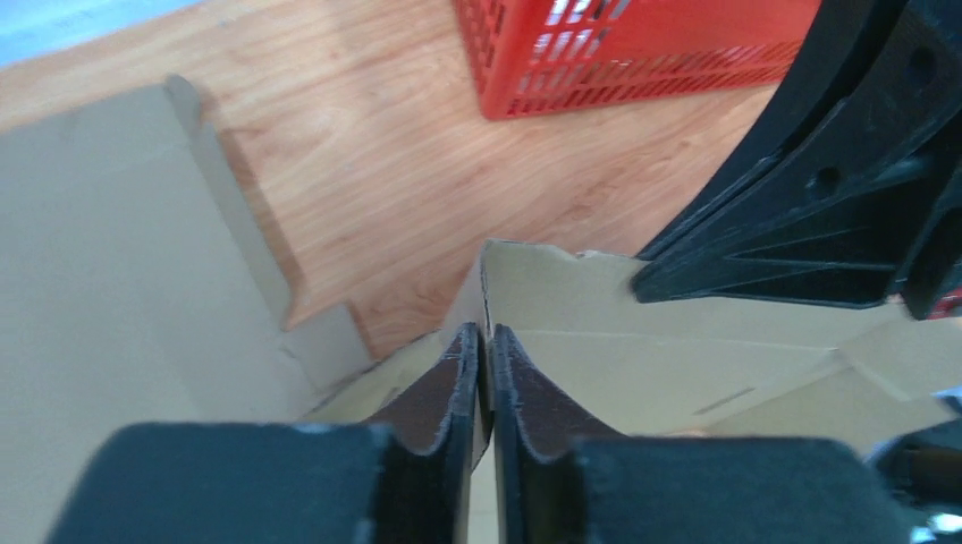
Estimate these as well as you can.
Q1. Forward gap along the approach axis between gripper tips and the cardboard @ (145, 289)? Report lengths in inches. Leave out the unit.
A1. 6.2

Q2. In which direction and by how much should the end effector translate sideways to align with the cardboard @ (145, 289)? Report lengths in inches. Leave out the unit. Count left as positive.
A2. +10.9

